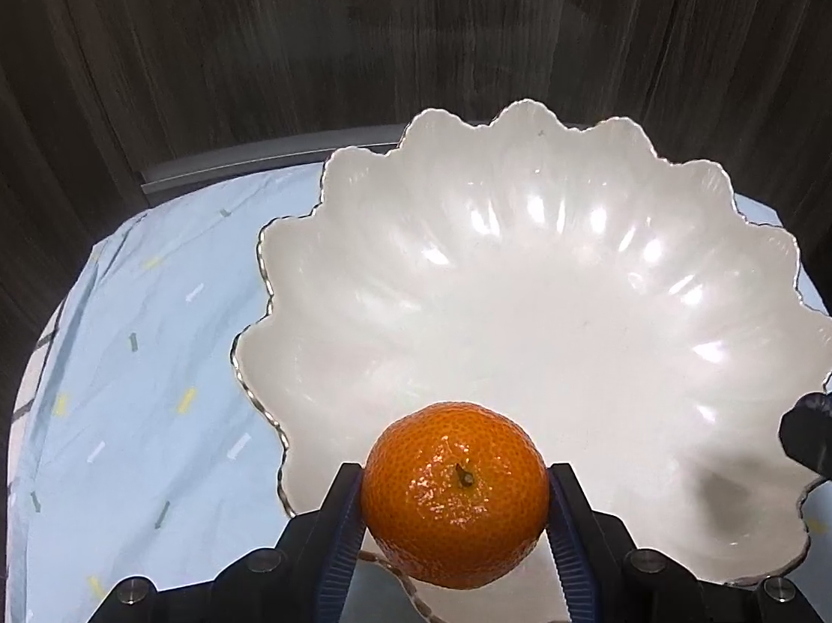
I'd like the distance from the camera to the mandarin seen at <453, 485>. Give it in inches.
3.8 in
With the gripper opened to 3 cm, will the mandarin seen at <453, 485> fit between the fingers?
No
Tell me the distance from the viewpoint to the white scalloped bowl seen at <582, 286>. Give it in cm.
26.7 cm
